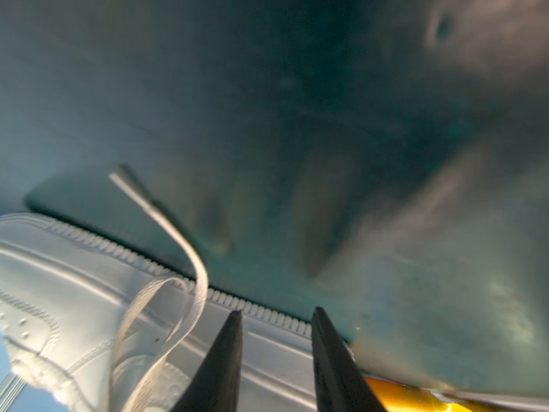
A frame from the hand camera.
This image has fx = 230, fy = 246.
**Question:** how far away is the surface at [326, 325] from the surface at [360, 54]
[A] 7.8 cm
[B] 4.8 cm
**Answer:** [A]

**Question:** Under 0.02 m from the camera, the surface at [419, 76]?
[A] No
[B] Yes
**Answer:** [A]

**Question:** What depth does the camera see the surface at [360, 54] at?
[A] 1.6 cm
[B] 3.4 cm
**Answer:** [B]

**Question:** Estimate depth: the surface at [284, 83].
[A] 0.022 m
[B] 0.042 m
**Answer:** [B]

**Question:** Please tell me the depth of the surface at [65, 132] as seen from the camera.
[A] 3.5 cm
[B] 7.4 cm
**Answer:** [B]

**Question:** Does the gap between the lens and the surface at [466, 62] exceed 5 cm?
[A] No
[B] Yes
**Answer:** [A]

